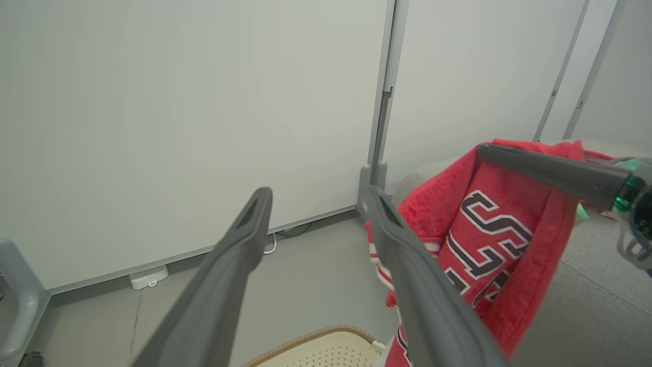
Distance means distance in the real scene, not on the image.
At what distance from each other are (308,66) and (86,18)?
454 mm

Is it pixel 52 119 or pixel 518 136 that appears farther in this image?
pixel 518 136

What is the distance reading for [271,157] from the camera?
71.1cm

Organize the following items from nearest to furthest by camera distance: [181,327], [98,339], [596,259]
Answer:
[181,327], [596,259], [98,339]

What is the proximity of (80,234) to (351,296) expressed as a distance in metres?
0.690

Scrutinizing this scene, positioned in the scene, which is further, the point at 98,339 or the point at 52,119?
the point at 98,339

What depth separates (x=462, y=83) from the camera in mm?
930

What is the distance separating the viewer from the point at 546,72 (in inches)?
44.61

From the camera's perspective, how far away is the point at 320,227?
95.2 cm

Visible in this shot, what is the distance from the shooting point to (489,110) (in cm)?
107.7

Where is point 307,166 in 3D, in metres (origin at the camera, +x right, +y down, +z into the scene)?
(-0.058, -0.030, 0.783)

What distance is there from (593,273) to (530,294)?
0.309 metres

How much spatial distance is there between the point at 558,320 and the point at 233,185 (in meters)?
0.716

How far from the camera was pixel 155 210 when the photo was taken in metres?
0.617

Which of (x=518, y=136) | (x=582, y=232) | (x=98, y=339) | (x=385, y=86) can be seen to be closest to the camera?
(x=582, y=232)

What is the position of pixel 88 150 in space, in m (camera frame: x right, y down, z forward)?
(-0.502, -0.055, 0.502)

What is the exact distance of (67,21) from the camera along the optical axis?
1.340 ft

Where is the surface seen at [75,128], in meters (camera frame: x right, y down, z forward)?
(-0.507, -0.096, 0.476)

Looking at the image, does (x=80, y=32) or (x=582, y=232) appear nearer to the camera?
(x=582, y=232)

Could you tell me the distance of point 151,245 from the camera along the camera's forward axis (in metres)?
0.649

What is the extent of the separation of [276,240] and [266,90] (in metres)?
0.508

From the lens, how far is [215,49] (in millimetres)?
539

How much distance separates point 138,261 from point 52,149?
33.9 centimetres
